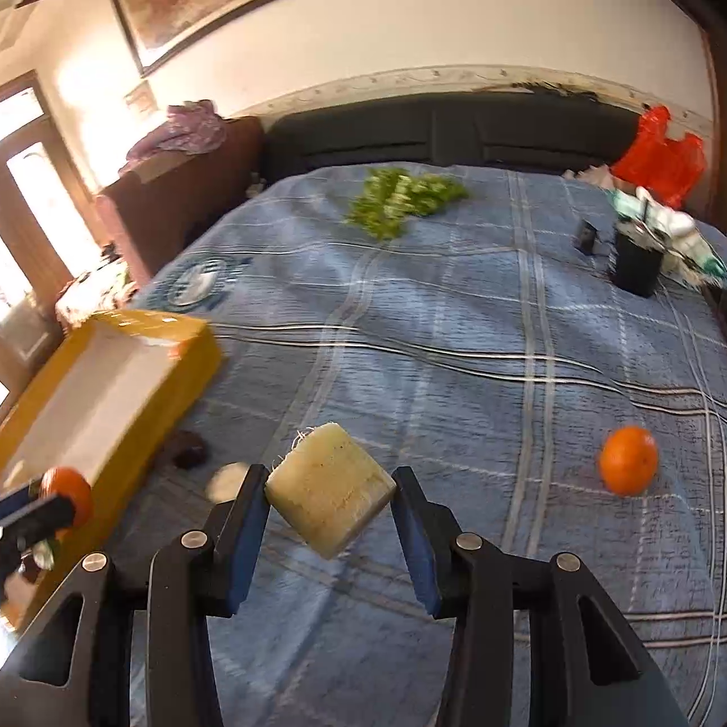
<question>Would the claim 'the pale fruit chunk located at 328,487 sits to the left of the orange located at 63,479 from the camera's view' be a mistake?</question>
<answer>Yes</answer>
<question>Which way should the camera pan to bring the yellow-rimmed tray located at 113,391 to the centre of the view, right or left?</question>
<answer>Left</answer>
<question>Would pulling the orange located at 63,479 to the right bring it closer to the centre of the photo?</question>
<answer>Yes</answer>
